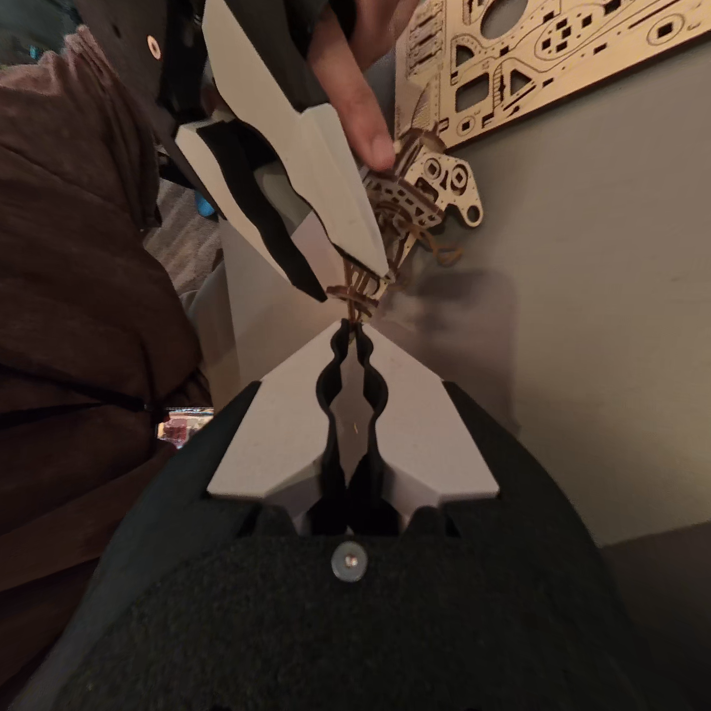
From where the camera stands, is point [254, 476] or point [94, 252] closer? Answer: Point [254, 476], it seems.
So how far away from us is point [496, 473] in this picture, in millimetres? Answer: About 68 mm.
Which has the larger distance to the camera, point [661, 504] or point [6, 334]? Answer: My answer is point [6, 334].
How far does point [45, 229] sit from point [6, 334], in millimetres? Answer: Just about 111 mm.
